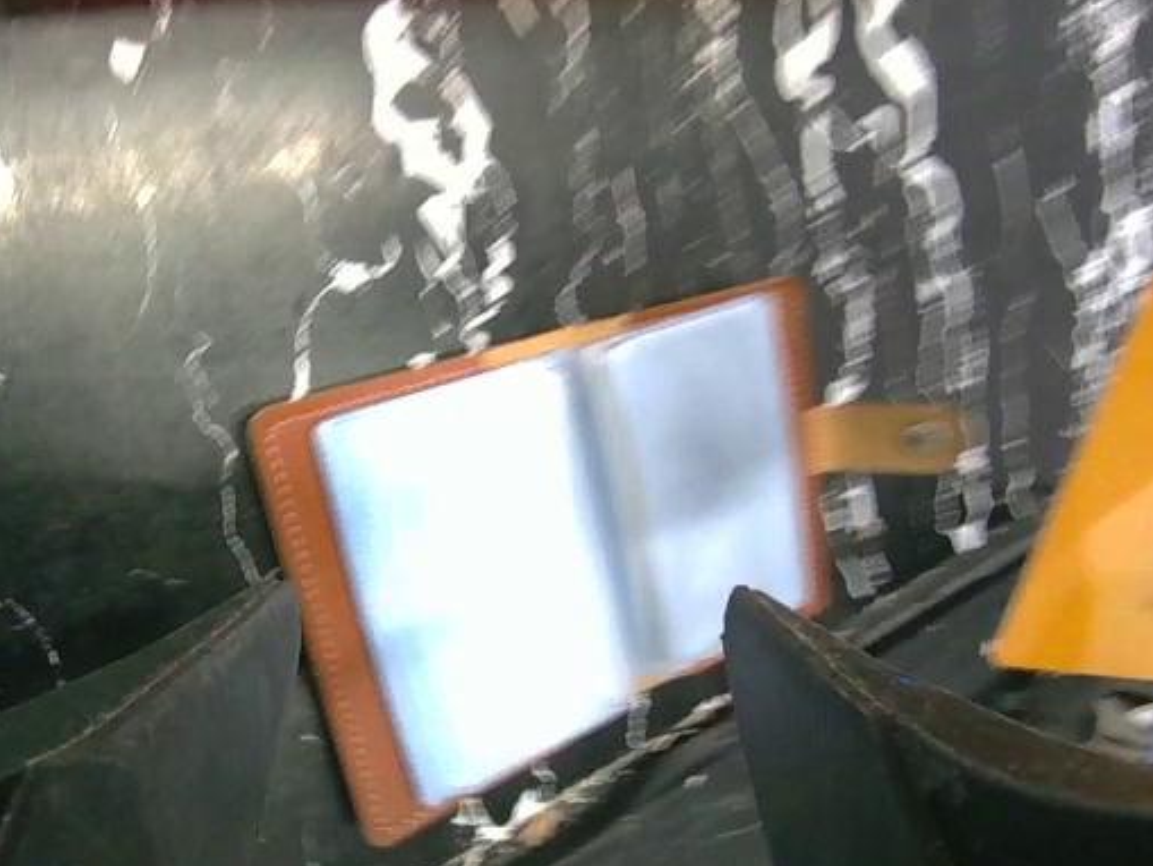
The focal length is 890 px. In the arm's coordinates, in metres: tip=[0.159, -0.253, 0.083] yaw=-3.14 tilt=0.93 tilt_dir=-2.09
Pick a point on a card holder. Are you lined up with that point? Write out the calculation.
Card holder: at (515, 522)
Spot straight below the gripper: (365, 560)
Error right in the picture ≈ 0.038 m
Error up in the picture ≈ 0.006 m
Picture right, in the arm's axes = (cos(yaw), sin(yaw)) = (cos(-3.14), sin(-3.14)) = (-1.000, -0.002)
Picture up, in the arm's axes = (-sin(yaw), cos(yaw)) = (0.002, -1.000)
Move = error right × picture right + error up × picture up = 0.038 × (-1.000, -0.002) + 0.006 × (0.002, -1.000) = (-0.038, -0.006) m
New position = tip + move = (0.159, -0.253) + (-0.038, -0.006) = (0.121, -0.259) m
Distance to move = √((-0.038)² + (-0.006)²) = 0.038 m
Lined up (within 0.02 m)? 0.038 ≥ 0.02, so no
